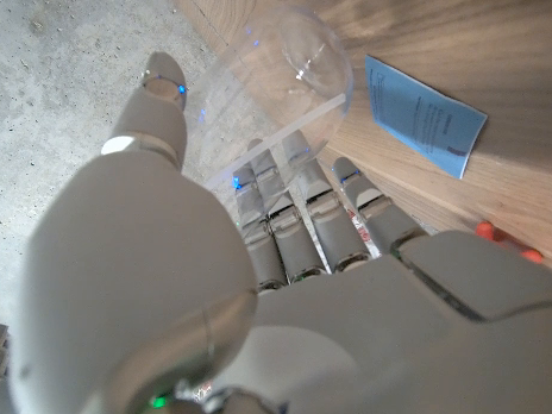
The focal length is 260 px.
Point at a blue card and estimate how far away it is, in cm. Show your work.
Position in the image: (432, 121)
Edges: (369, 94), (472, 146)
Span in pixels = √((472 − 369)² + (146 − 94)²) = 115 px
Actual span ≈ 7.4 cm
Depth = focal length × actual span ÷ span in pixels = 260 × 7.4 ÷ 115 = 16.7 cm
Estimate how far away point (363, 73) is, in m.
0.19
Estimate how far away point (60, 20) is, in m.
0.59
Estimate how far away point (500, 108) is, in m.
0.12
